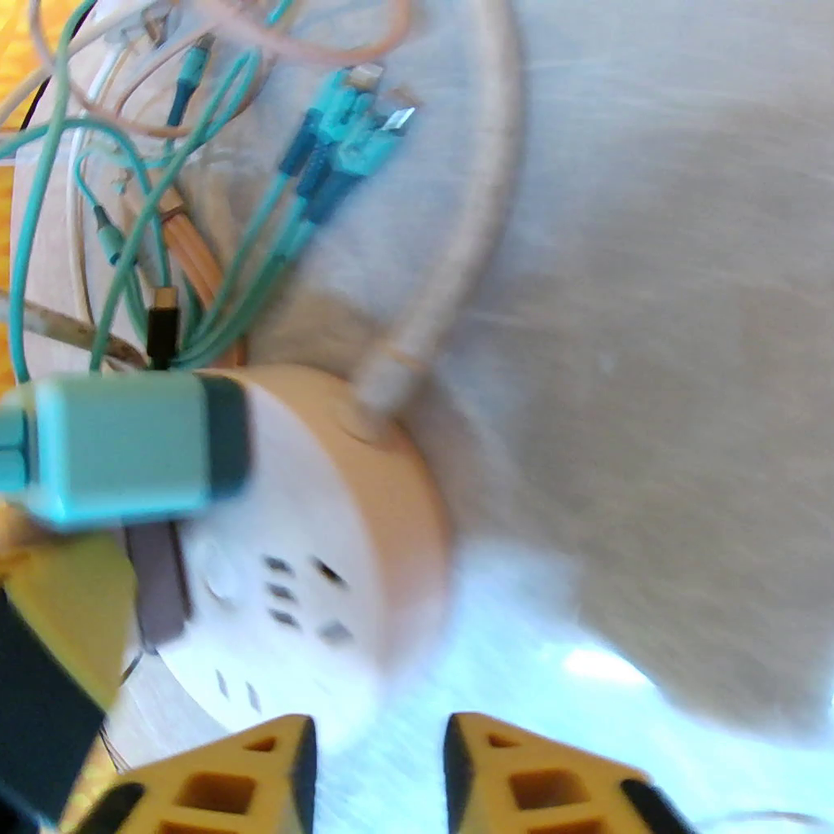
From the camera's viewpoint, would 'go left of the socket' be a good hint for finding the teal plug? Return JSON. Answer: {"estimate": "yes"}
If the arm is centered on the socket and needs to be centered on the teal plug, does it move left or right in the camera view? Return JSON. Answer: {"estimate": "left"}
